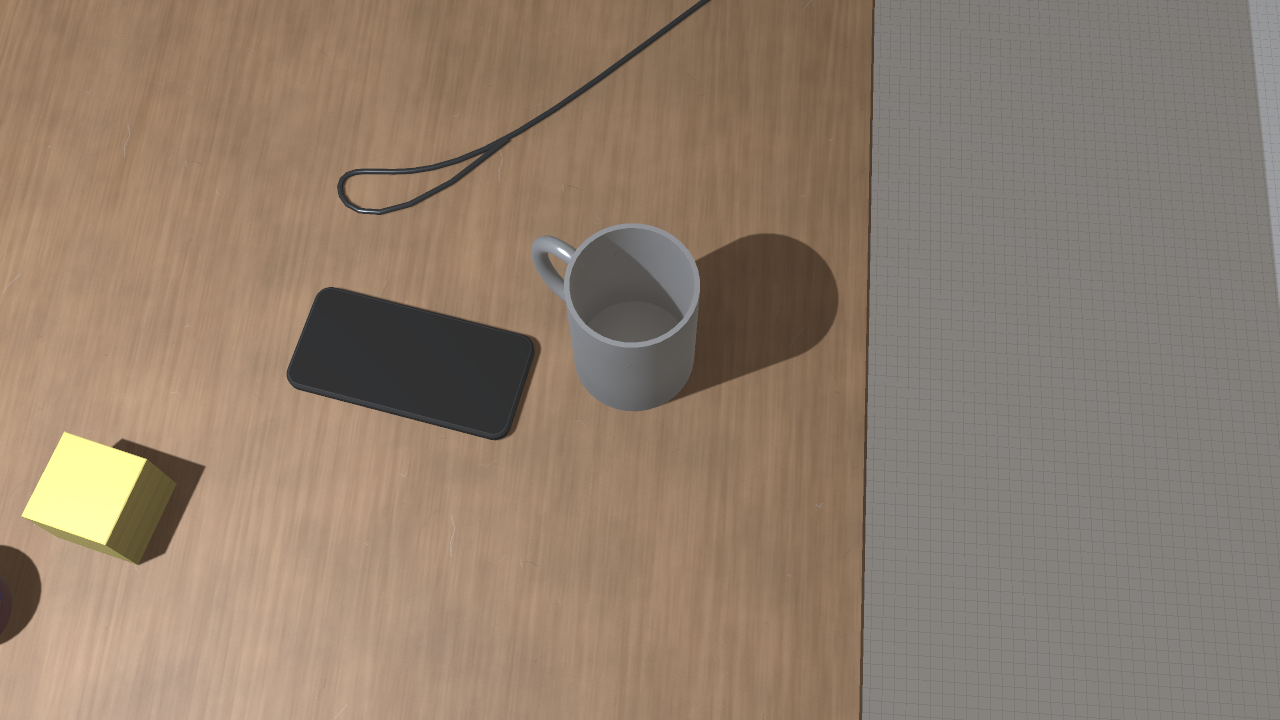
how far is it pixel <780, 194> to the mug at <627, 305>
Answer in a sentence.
I get 5.0 inches.

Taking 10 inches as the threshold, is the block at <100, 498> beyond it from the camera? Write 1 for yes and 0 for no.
1

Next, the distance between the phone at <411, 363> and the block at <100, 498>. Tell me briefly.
Roughly 7.6 inches in a straight line.

